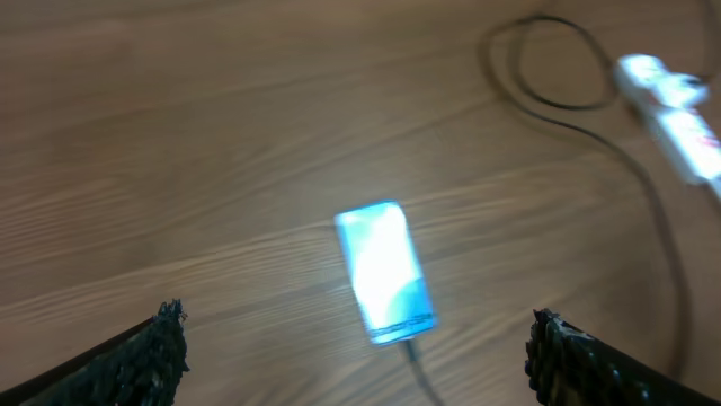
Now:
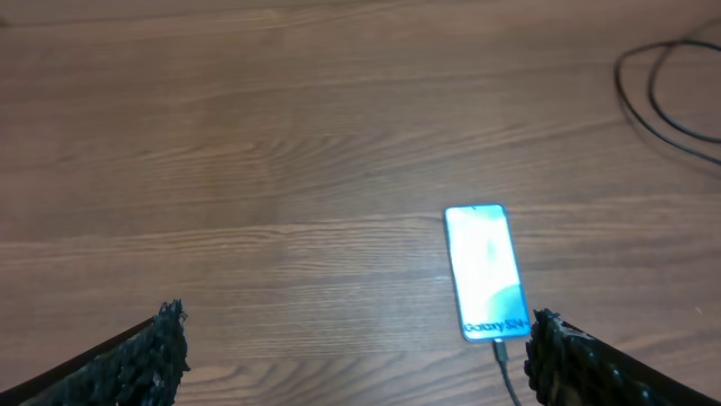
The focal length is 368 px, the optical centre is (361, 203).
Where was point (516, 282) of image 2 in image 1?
[417, 276]
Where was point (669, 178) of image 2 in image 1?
[539, 149]
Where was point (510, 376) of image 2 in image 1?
[425, 371]
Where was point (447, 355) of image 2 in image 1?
[360, 364]
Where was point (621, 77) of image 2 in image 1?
[490, 57]
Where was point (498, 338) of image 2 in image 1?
[408, 337]
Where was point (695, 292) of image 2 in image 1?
[570, 251]
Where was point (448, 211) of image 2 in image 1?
[342, 216]
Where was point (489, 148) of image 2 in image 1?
[374, 144]
